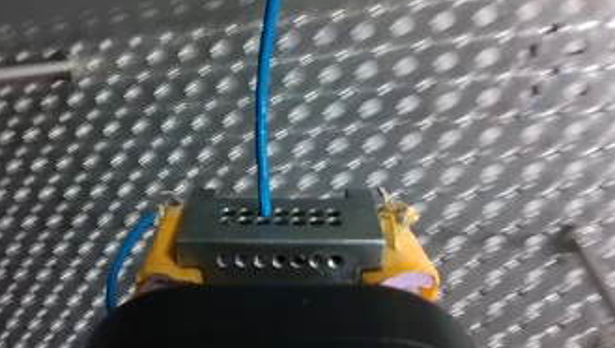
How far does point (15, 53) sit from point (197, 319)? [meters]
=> 0.329 metres.
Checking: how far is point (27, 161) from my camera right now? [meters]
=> 0.366 metres.
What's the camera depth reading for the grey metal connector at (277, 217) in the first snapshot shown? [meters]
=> 0.125 metres.
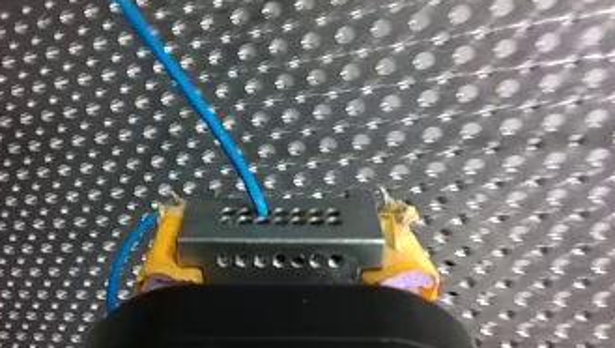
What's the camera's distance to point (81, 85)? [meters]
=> 0.375 metres.
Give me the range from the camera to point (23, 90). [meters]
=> 0.391 metres.
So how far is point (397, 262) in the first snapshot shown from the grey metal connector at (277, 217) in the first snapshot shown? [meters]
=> 0.028 metres.
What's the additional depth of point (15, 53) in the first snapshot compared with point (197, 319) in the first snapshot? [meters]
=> 0.267 metres.
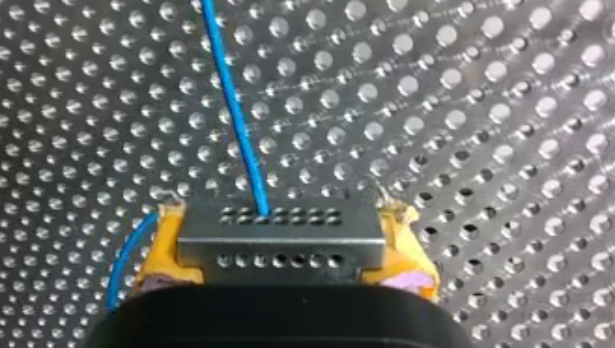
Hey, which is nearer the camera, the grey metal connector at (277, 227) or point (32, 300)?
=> The grey metal connector at (277, 227).
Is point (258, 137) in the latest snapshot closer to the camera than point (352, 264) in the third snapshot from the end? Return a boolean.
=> False
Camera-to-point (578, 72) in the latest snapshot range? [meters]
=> 0.260 metres.
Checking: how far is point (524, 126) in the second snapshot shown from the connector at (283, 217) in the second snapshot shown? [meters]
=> 0.216 metres.
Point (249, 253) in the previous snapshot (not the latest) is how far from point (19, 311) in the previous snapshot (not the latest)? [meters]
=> 0.426 metres.
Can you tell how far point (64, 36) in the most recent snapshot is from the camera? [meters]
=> 0.327 metres.
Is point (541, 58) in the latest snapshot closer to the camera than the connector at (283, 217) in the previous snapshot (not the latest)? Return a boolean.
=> False
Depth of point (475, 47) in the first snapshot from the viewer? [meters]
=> 0.289 metres.
